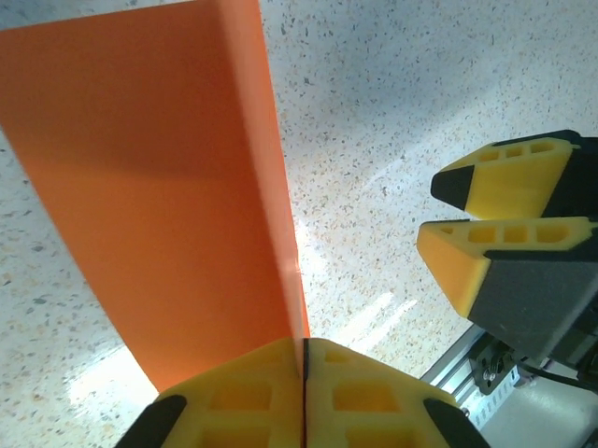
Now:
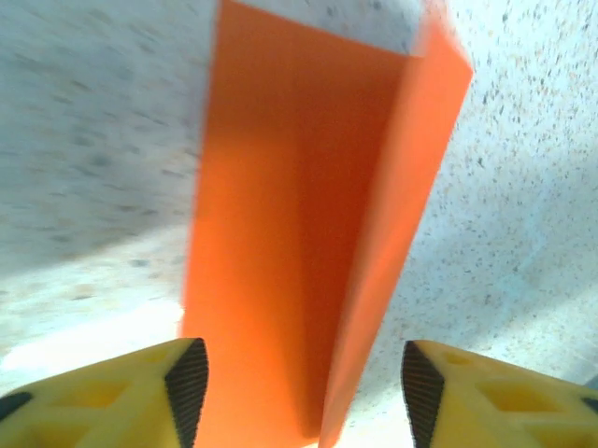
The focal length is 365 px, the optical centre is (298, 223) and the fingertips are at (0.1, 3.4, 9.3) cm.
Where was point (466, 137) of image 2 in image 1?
[281, 67]
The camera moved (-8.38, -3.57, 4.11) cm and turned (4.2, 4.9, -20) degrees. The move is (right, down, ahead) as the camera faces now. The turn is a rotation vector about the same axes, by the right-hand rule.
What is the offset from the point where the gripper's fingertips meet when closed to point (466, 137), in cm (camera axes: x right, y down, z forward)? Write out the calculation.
Same point in image 1: (281, 67)
Lens distortion: small
Corrected for the turn = (281, 67) rotated by (-4.2, -4.9, 20) degrees = (300, 95)
Shift in x = 300 - 466 = -166 px
Pixels from centre = 300 - 298 = 2 px
Depth = (focal length * move right - pixels from centre * move ahead) / shift = (365 * (-8.38) - 2 * 4.11) / (-166) = (-3058.7 - 8.22) / (-166) = -3066.92 / (-166) = 18.5 cm
Right of the camera = (x - centre x) * depth / focal length = (466 - 298) * 18.5 / 365 = 8.5 cm
Down from the camera = (y - centre y) * depth / focal length = (137 - 223) * 18.5 / 365 = -4.4 cm
Offset = (right, down, depth) - fingertips = (8.5, -4.4, 18.5) - (0.1, 3.4, 9.3) = (8.4, -7.8, 9.2) cm
Between the fingers? no
